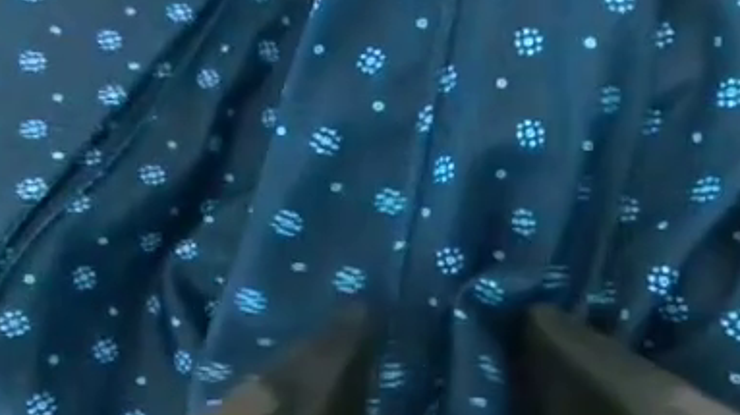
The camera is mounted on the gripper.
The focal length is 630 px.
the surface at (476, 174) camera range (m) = 0.104
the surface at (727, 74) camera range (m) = 0.099
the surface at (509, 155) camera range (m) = 0.103
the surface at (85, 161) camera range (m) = 0.120
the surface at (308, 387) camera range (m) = 0.072
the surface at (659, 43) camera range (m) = 0.106
